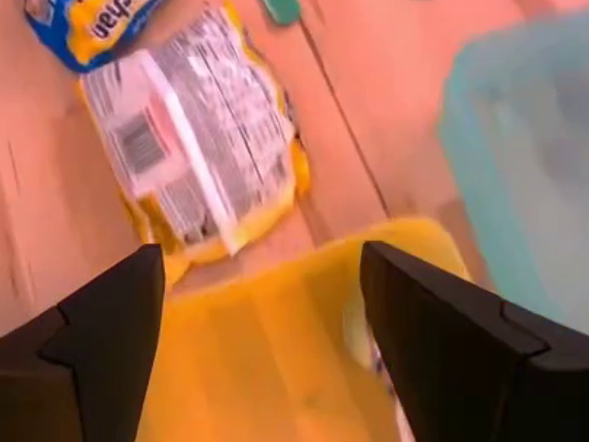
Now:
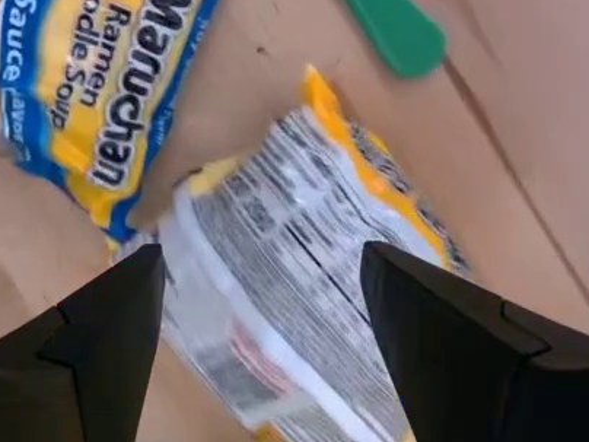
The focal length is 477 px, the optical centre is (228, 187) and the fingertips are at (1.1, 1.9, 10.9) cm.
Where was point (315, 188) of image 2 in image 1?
[217, 37]
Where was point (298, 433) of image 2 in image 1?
[168, 201]
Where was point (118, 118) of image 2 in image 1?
[117, 1]
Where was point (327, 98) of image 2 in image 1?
[234, 9]
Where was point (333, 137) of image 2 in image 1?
[232, 23]
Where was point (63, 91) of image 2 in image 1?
out of view
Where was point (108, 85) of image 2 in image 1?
out of view
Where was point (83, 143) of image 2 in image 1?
[91, 11]
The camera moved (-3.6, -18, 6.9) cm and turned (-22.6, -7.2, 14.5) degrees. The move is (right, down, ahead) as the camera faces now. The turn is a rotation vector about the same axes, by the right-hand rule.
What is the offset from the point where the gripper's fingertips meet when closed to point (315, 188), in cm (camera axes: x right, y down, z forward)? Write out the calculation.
Match in image 1: (217, 37)
Lens distortion: small
Without the rotation = (217, 37) rotated by (22.6, 7.2, -14.5) degrees = (208, -210)
Parallax in y = -210 - 188 = -398 px
Pixels from centre = -210 - 187 = -397 px
Depth = (focal length * move down - pixels from centre * move ahead) / parallax = (477 * (-18) - (-397) * 6.9) / (-398) = (-8586 - (-2739.3)) / (-398) = -5846.7 / (-398) = 14.7 cm
Right of the camera = (x - centre x) * depth / focal length = (315 - 228) * 14.7 / 477 = 2.7 cm
Down from the camera = (y - centre y) * depth / focal length = (188 - 187) * 14.7 / 477 = 0.0 cm
From the fingertips = (right, down, depth) - fingertips = (2.7, 0.0, 14.7) - (1.1, 1.9, 10.9) = (1.6, -1.9, 3.8) cm
Between the fingers? no
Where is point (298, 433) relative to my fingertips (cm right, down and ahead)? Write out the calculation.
Match in image 1: (168, 201)
Lens distortion: small
Without the rotation = (168, 201) rotated by (22.6, 7.2, -14.5) degrees = (207, 15)
Parallax in y = 15 - 433 = -418 px
Pixels from centre = 15 - 187 = -172 px
Depth = (focal length * move down - pixels from centre * move ahead) / parallax = (477 * (-18) - (-172) * 6.9) / (-418) = (-8586 - (-1186.8)) / (-418) = -7399.2 / (-418) = 17.7 cm
Right of the camera = (x - centre x) * depth / focal length = (298 - 228) * 17.7 / 477 = 2.6 cm
Down from the camera = (y - centre y) * depth / focal length = (433 - 187) * 17.7 / 477 = 9.1 cm
From the fingertips = (right, down, depth) - fingertips = (2.6, 9.1, 17.7) - (1.1, 1.9, 10.9) = (1.5, 7.2, 6.8) cm
Between the fingers? no
